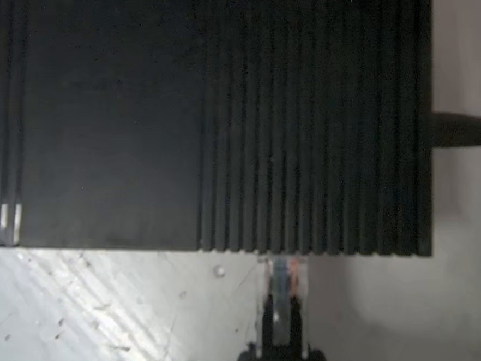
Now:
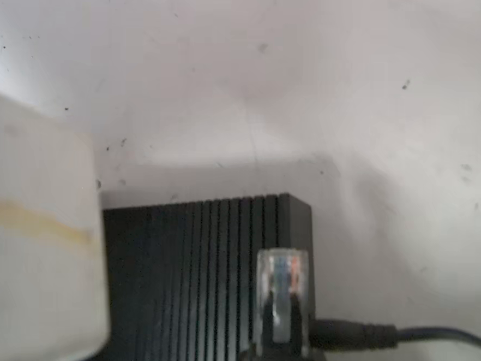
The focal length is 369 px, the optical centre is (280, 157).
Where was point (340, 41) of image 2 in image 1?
out of view
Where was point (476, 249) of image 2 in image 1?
out of view
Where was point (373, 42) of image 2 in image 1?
out of view
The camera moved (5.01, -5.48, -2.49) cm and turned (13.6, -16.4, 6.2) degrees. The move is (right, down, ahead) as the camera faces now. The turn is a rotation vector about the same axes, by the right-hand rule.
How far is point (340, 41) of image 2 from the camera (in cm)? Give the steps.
Match in image 1: out of view, so can't triangulate
Depth: about 14.5 cm
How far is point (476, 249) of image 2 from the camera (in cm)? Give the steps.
Match in image 1: out of view, so can't triangulate
Depth: about 11.4 cm
